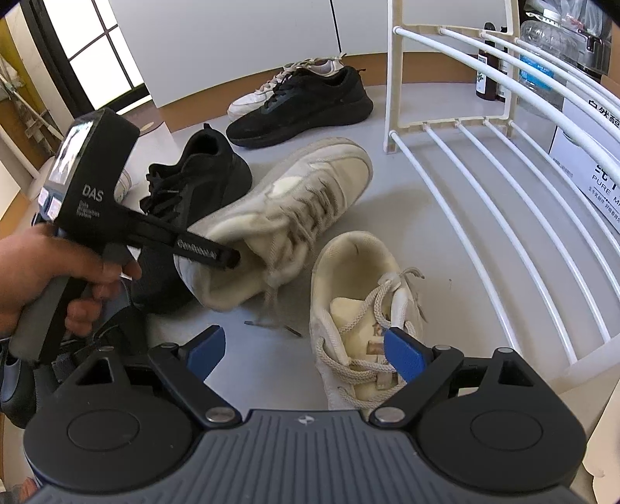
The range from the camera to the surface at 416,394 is 62 millimeters.
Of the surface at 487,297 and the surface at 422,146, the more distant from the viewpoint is the surface at 422,146.
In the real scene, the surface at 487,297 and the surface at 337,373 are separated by 202 millimeters, point to point.
